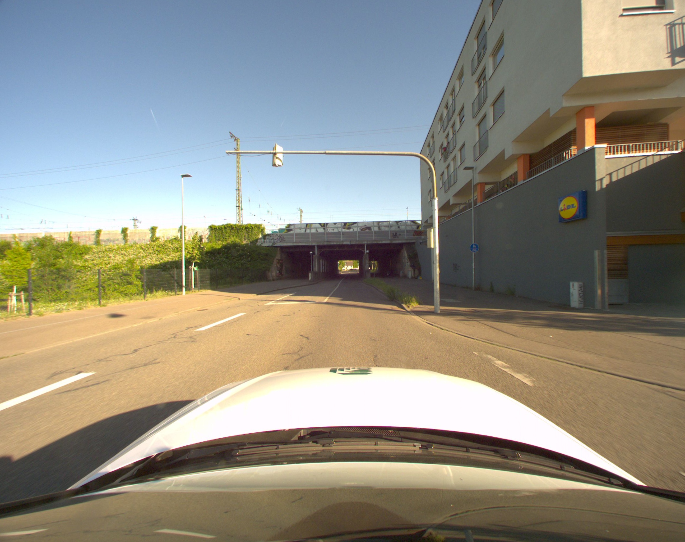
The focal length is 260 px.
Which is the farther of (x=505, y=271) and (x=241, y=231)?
(x=241, y=231)

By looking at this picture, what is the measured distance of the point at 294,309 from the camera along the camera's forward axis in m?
10.6

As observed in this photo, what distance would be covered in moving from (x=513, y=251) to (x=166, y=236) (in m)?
47.9

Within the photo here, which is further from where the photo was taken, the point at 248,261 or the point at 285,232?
the point at 285,232

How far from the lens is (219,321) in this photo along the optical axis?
28.4 feet

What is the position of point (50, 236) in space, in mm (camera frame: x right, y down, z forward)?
(-49661, -5498, 42896)

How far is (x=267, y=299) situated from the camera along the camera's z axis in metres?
15.3

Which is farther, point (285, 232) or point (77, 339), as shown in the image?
point (285, 232)

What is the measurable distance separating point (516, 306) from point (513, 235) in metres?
5.25

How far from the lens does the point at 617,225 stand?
9696mm

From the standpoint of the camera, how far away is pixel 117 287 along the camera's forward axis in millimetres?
28618

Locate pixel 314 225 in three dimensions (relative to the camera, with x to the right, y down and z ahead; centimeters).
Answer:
(-520, -684, 4058)

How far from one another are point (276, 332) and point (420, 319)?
15.3ft

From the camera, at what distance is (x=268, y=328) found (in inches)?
280

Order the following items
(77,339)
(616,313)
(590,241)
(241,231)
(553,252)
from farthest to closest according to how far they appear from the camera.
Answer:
(241,231) > (553,252) > (590,241) > (616,313) > (77,339)

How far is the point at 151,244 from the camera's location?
39.8m

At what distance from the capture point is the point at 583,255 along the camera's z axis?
30.8 feet

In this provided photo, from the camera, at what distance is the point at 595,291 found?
29.4 ft

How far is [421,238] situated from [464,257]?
69.4 feet

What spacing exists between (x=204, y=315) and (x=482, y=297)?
500 inches

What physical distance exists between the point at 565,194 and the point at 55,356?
16.1 metres

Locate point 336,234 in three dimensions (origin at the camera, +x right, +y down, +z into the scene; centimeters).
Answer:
(-175, -541, 4039)

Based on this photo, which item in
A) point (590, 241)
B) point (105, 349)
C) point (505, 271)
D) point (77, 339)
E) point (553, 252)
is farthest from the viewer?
point (505, 271)
